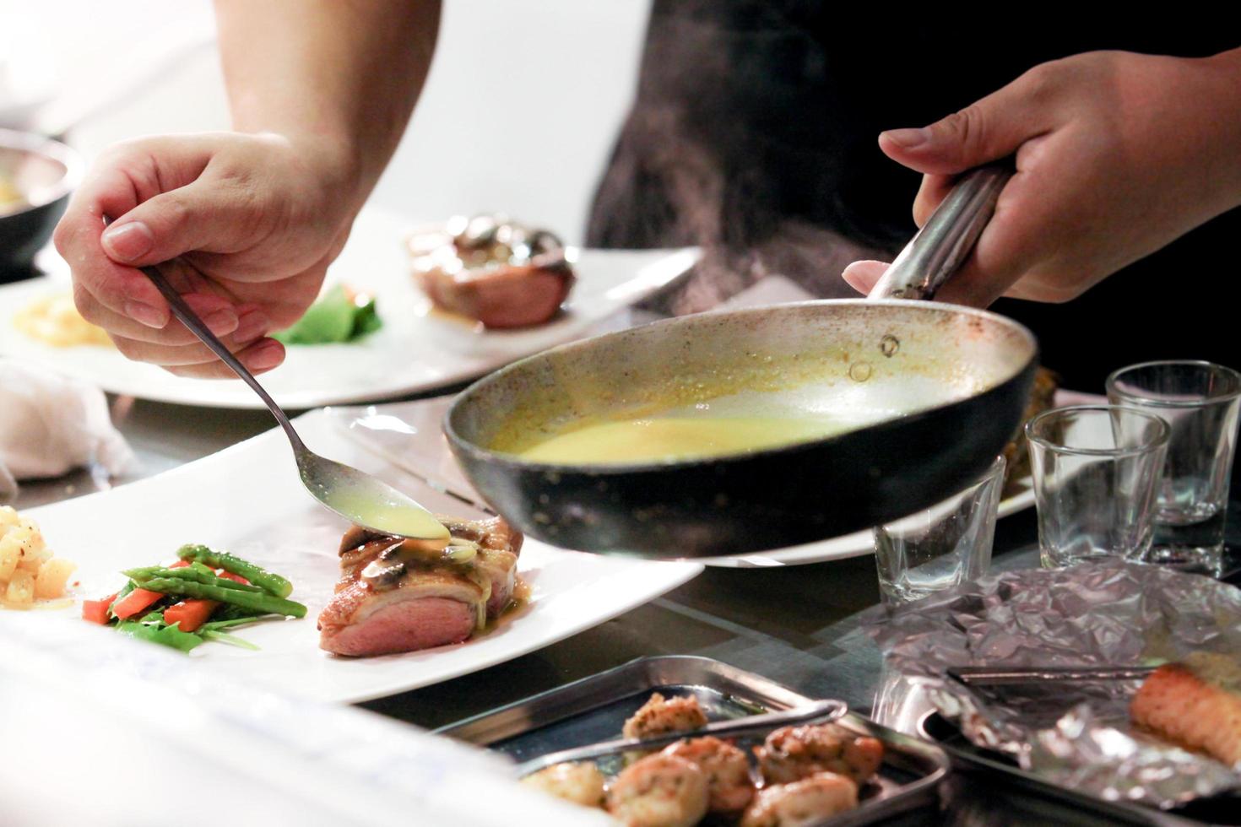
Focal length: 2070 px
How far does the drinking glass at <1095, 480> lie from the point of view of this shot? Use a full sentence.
By my estimate, the drinking glass at <1095, 480> is 0.792 m from the camera.

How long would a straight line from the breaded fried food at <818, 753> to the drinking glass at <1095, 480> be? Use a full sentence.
The Euclidean distance from the breaded fried food at <818, 753> to the drinking glass at <1095, 480> measures 0.212 m.

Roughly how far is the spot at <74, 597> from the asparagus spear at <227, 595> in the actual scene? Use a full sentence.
The straight-line distance between the spot at <74, 597> and the asparagus spear at <227, 595> is 0.078 m.

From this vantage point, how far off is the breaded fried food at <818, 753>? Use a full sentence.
The depth at the breaded fried food at <818, 753> is 0.636 m.

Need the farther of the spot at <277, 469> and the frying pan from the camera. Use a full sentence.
In this photo, of the spot at <277, 469> and the frying pan, the more distant one is the spot at <277, 469>.

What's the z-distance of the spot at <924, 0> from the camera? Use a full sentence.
From the lens, the spot at <924, 0> is about 1.114 m away.

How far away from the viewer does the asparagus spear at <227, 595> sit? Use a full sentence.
The asparagus spear at <227, 595> lies at roughly 0.838 m from the camera.

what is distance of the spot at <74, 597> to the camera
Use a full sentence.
The camera's distance to the spot at <74, 597> comes out to 0.872 m.

